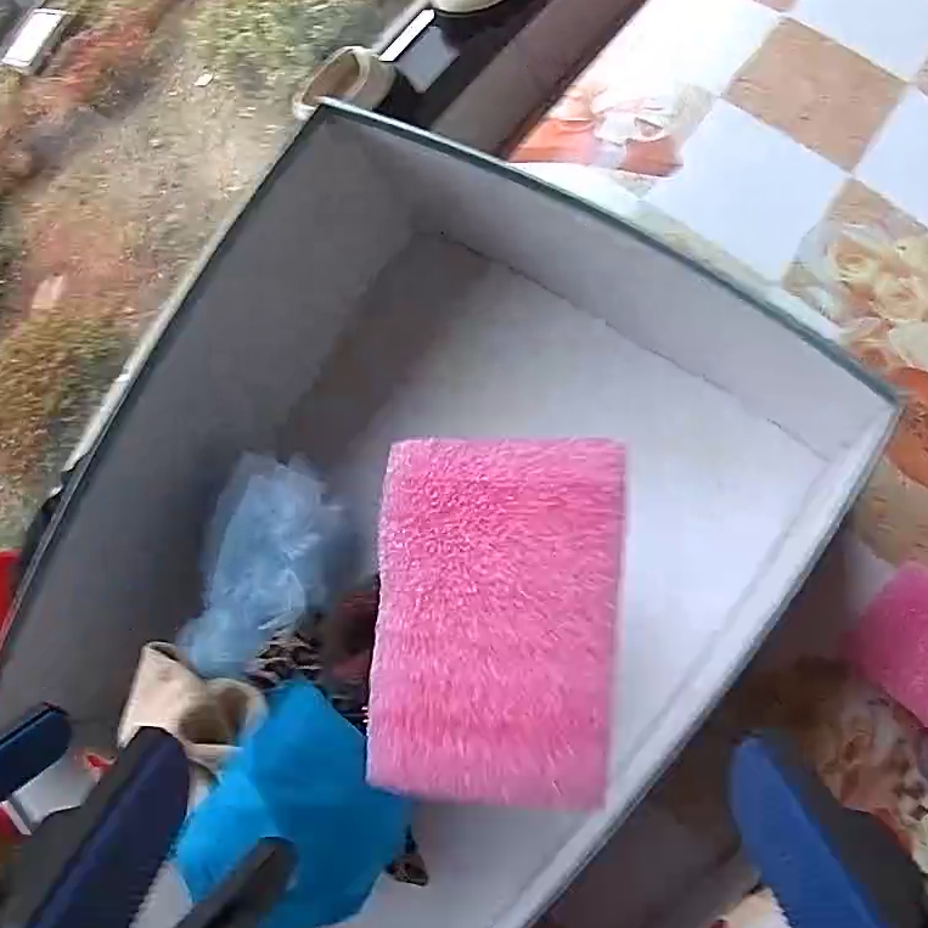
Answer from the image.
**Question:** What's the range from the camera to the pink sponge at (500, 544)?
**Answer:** 15.9 centimetres.

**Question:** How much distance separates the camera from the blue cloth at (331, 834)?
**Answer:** 19.6 centimetres.

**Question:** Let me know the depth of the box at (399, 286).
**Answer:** Its depth is about 31.2 centimetres.

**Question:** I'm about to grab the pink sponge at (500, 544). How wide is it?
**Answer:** Around 5.1 centimetres, I'd say.

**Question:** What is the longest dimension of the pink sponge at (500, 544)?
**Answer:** Maybe 7.8 centimetres.

